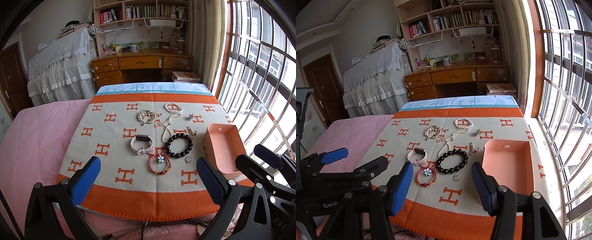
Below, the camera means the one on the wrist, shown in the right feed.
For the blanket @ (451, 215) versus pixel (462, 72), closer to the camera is the blanket @ (451, 215).
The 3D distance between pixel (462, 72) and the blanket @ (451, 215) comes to 48.7 inches.
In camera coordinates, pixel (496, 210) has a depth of 2.2 inches.
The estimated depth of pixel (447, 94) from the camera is 64.1 inches.
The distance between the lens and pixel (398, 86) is 58.1 inches.
